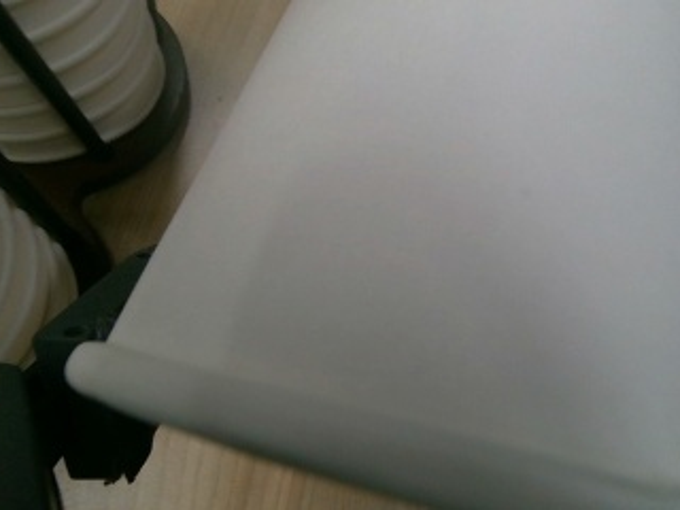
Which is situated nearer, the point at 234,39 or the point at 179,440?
the point at 179,440

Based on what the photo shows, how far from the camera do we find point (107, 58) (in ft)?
0.509

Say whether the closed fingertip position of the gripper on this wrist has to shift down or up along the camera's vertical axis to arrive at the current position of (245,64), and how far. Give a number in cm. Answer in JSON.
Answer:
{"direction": "up", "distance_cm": 9.3}

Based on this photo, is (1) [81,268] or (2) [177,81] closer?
(1) [81,268]

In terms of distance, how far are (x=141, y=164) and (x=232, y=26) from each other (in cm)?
8.9

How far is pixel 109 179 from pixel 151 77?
4.4cm

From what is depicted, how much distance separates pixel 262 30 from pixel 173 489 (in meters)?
0.206

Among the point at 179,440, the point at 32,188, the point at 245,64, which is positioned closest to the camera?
the point at 32,188

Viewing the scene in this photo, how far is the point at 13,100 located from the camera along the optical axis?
0.482 ft

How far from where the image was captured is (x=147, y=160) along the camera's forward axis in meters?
0.194

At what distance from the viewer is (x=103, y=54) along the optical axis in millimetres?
152

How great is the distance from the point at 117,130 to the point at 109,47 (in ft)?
0.118

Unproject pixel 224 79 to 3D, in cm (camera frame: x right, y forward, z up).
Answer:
(-5.4, 21.8, 8.2)

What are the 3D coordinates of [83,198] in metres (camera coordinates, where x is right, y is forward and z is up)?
(-0.103, 0.186, 0.023)

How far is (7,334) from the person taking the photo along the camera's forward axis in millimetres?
127

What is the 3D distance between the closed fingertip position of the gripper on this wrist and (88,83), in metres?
0.121

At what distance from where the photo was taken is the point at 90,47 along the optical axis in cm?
14.6

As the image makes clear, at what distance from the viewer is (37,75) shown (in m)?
0.134

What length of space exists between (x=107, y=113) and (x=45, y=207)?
4.3 cm

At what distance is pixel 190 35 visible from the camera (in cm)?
22.3

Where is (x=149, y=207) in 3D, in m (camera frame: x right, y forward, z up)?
(-0.079, 0.192, 0.020)

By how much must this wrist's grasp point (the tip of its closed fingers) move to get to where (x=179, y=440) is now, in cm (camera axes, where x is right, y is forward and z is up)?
(-7.0, 5.5, -6.5)

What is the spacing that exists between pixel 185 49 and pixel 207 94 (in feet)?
0.089

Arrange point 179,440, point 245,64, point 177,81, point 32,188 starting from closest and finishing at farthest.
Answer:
1. point 32,188
2. point 179,440
3. point 177,81
4. point 245,64

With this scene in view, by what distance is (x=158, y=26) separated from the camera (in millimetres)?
203

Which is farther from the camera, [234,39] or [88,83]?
[234,39]
